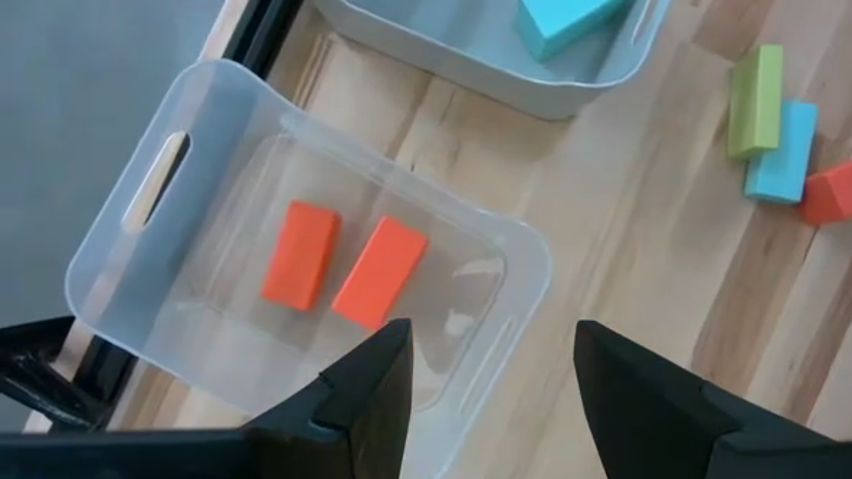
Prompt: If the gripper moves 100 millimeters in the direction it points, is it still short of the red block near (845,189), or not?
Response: Yes.

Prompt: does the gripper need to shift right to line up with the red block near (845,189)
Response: Yes.

